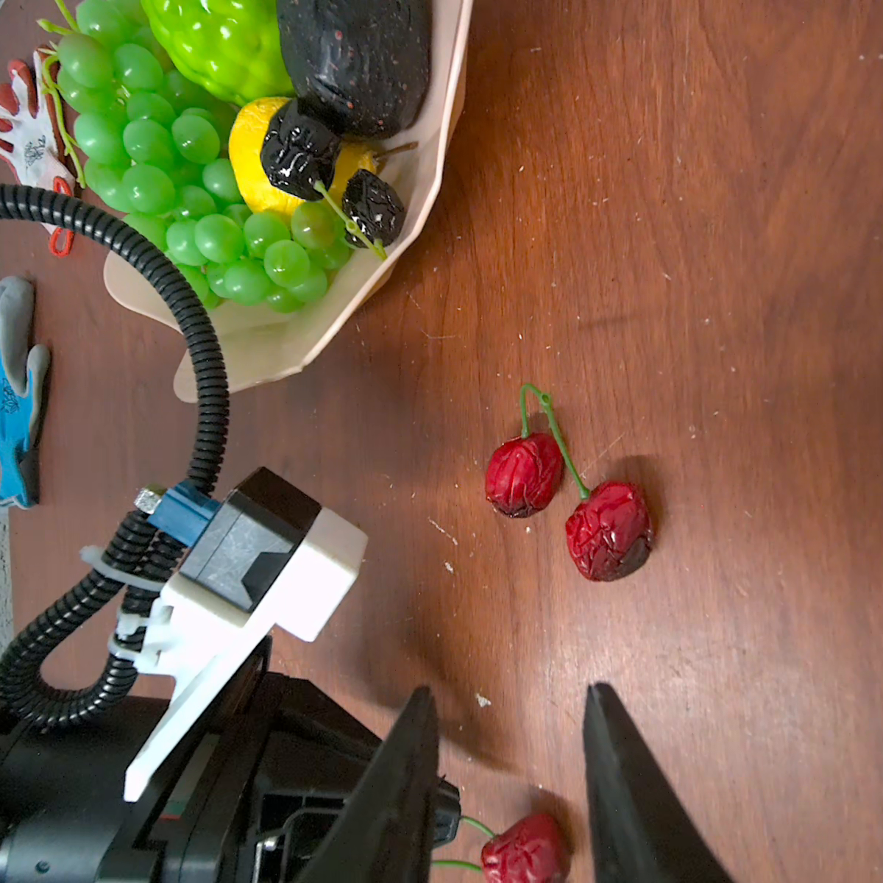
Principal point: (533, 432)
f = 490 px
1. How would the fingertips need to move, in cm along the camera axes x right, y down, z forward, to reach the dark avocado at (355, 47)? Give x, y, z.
-5.5, -17.8, 8.1
